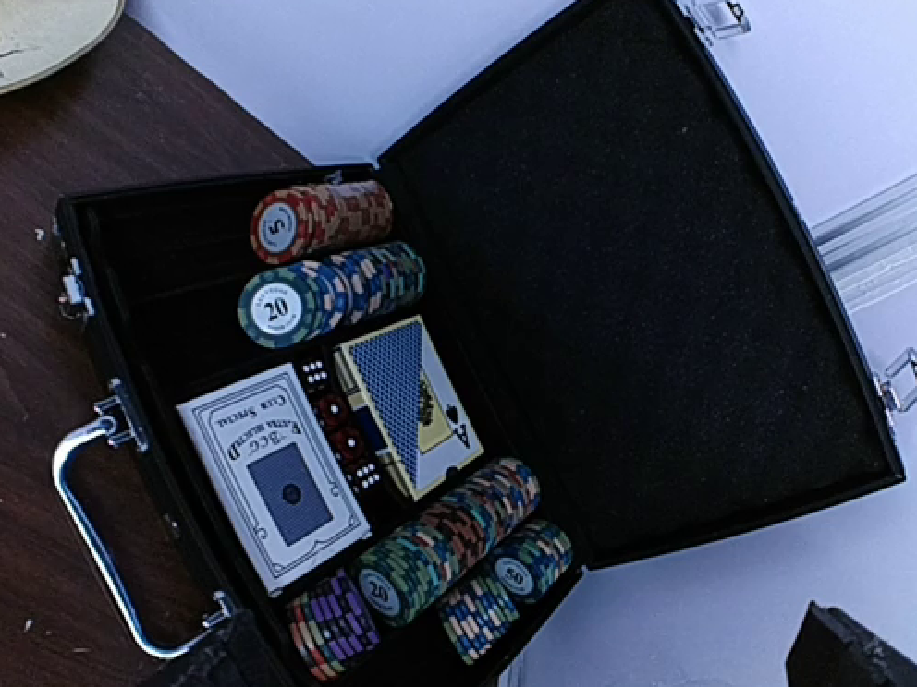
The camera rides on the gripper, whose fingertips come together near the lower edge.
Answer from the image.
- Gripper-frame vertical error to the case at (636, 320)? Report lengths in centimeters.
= 4.7 down
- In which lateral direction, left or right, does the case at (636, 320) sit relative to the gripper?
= right
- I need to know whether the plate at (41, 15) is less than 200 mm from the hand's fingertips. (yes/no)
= no
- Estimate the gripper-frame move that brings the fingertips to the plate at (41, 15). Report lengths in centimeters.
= 26.8 left, 14.4 up, 22.7 forward
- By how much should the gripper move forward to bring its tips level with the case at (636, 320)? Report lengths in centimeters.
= 24.7
